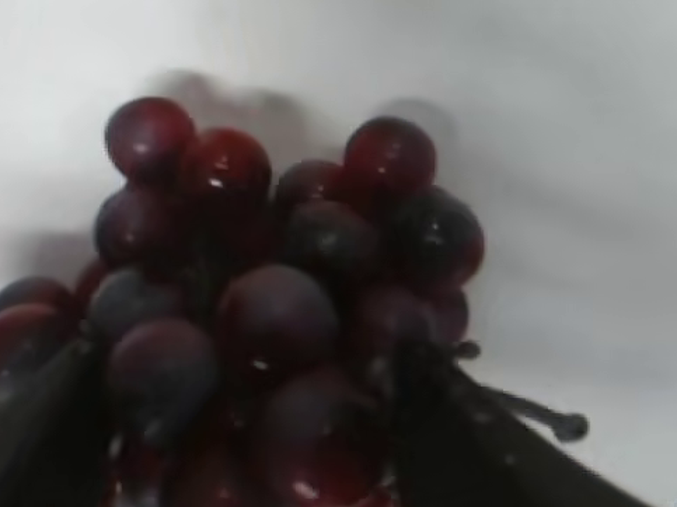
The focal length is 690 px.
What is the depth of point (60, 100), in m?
0.159
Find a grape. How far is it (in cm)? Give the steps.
Position in the image: (248, 287)
Edges: (220, 349), (327, 297)
Span in pixels = sqrt((327 - 220)^2 + (349 - 297)^2) = 119 px
True span: about 2.0 cm
Distance from the camera = focal length * true span / span in pixels = 690 * 2.0 / 119 = 11.6 cm
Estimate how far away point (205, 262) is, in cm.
13.7
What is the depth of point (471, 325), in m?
0.162
